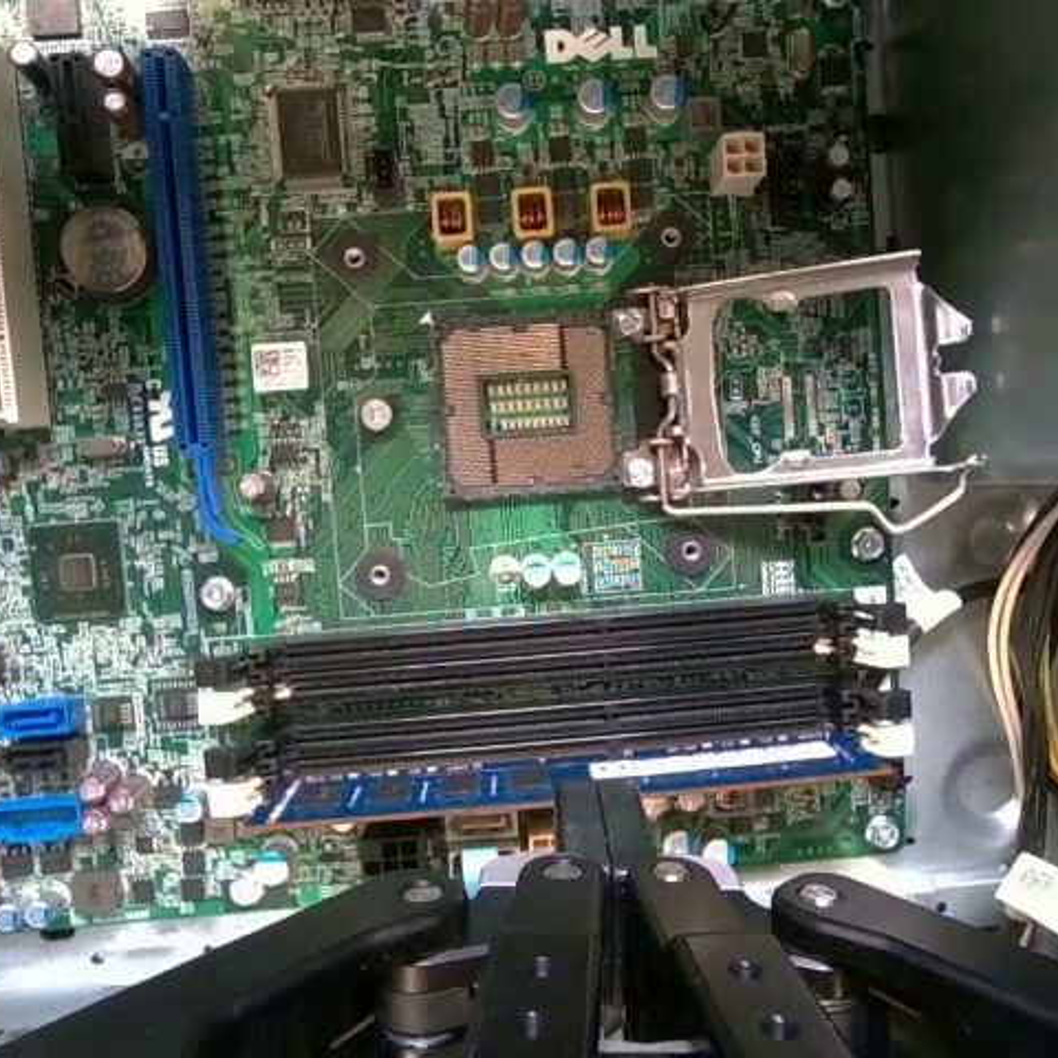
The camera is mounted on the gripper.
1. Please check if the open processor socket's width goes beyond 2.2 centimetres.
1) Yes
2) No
1)
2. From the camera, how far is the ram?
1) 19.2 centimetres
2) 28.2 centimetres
1)
